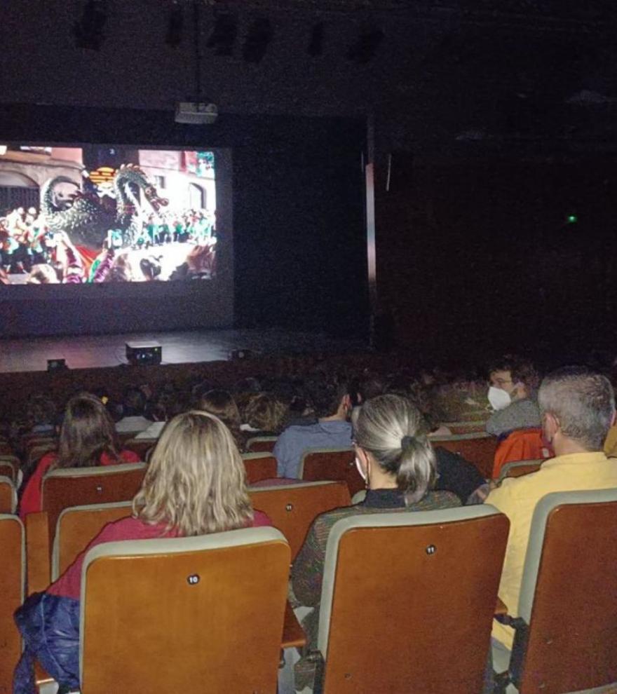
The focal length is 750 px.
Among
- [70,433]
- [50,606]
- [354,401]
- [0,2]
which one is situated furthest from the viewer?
[0,2]

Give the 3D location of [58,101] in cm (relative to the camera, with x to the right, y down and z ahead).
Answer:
(-301, -295, 898)

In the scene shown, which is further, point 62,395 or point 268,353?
point 268,353

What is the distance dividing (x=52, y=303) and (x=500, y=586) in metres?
11.2

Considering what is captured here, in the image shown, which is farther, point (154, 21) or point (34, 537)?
point (154, 21)

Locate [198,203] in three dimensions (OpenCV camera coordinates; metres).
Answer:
(-1.74, -2.27, 11.84)

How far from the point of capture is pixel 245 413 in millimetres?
4258

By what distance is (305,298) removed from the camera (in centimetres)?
1248

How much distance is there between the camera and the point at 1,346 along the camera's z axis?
1127cm

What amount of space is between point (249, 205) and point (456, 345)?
427 cm

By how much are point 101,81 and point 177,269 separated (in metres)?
3.80

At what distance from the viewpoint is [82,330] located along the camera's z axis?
12477 millimetres

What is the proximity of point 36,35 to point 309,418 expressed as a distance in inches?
236

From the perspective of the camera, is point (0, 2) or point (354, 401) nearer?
point (354, 401)

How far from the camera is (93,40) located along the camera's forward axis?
7266 mm

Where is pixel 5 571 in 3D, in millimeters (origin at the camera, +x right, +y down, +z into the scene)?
(-742, 551, 1831)

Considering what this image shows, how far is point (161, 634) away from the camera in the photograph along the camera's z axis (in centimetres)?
158

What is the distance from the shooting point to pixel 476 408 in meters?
4.68

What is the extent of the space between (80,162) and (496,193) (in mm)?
6092

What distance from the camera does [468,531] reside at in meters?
1.72

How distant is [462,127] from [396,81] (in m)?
1.21

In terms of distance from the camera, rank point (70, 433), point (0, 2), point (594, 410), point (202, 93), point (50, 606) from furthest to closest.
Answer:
point (202, 93), point (0, 2), point (70, 433), point (594, 410), point (50, 606)

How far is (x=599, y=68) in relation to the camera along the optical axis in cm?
895
